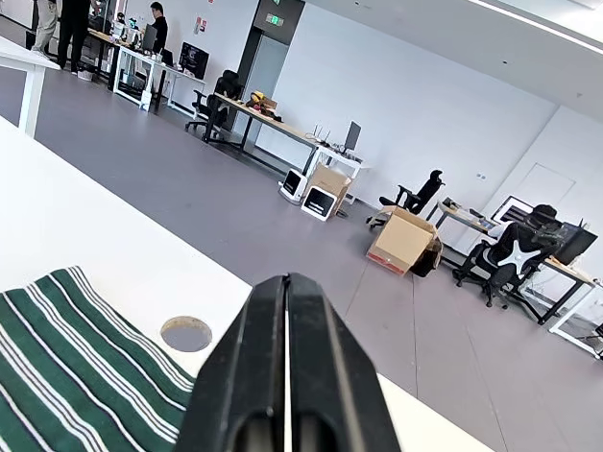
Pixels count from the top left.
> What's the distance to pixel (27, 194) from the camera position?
approx. 14.7 inches
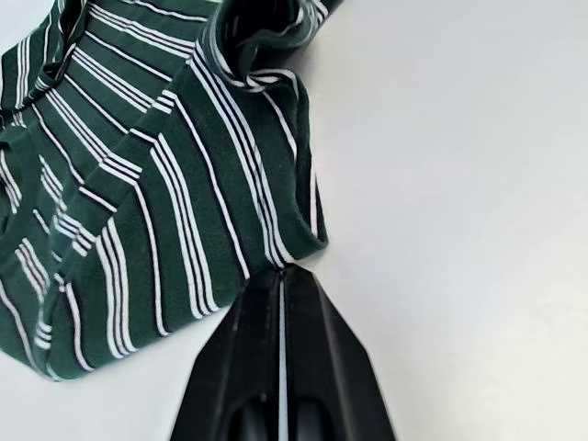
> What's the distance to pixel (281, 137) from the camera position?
approx. 4.1 inches
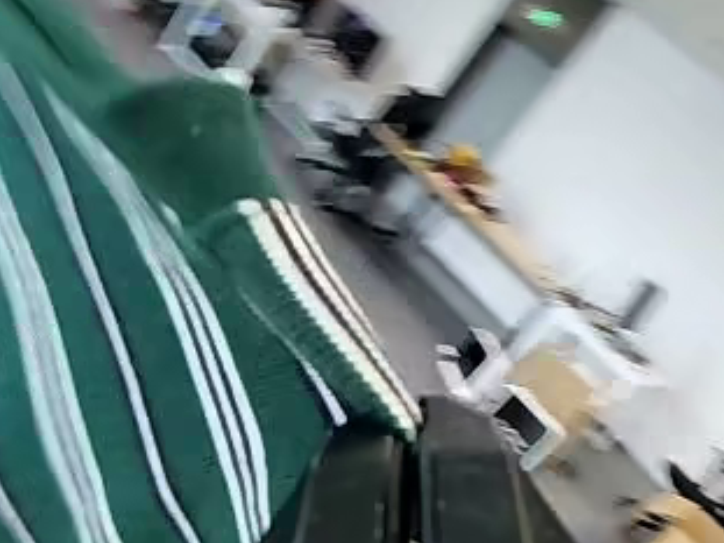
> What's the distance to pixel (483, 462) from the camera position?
approx. 2.9 inches
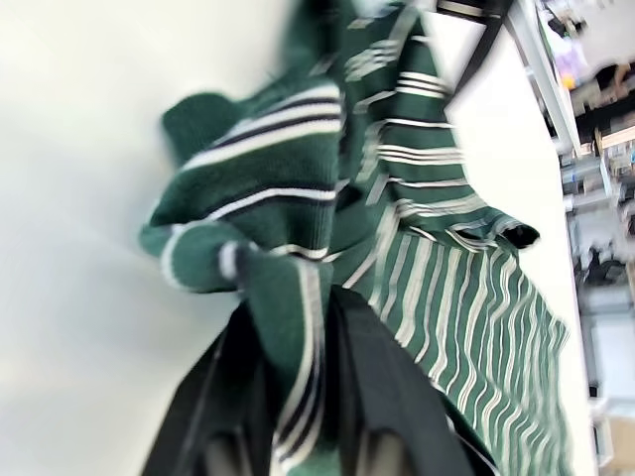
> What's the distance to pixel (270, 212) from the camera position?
approx. 3.2 inches
